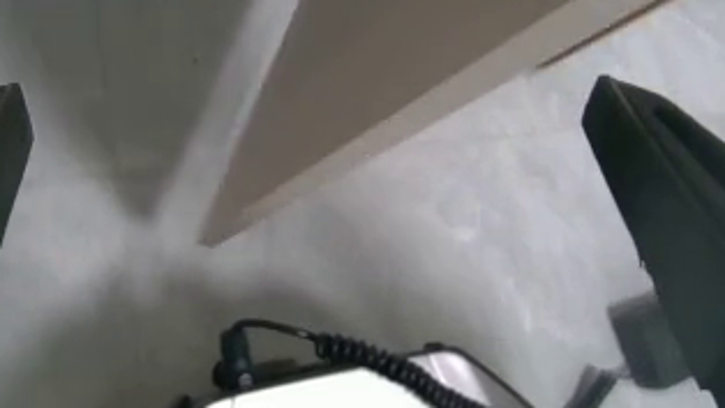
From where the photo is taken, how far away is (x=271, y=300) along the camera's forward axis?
2.792 feet

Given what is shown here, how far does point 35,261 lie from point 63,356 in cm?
10.2

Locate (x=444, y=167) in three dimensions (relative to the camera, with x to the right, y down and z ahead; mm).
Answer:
(101, -50, 990)

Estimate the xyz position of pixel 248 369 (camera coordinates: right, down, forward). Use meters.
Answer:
(-0.092, 0.129, 0.592)

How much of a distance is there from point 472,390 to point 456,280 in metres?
0.322

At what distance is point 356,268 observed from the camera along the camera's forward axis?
0.904 metres

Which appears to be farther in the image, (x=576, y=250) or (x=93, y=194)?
(x=576, y=250)

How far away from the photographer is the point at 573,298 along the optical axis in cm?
102.5

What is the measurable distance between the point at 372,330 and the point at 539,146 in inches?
14.33

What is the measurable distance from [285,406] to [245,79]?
0.454 metres

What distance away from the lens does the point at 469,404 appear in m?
0.635

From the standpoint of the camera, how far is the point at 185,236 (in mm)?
825

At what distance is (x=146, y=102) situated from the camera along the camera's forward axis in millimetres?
842

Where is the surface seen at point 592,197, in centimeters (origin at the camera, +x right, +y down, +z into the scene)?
(30.6, -1.2, 107.1)

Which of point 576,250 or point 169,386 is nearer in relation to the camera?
point 169,386

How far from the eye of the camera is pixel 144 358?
2.558ft

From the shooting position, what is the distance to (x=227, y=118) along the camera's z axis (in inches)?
34.62

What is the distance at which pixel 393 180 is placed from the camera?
0.952 meters

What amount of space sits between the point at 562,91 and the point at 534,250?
0.252 m

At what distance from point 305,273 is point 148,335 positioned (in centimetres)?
19.3
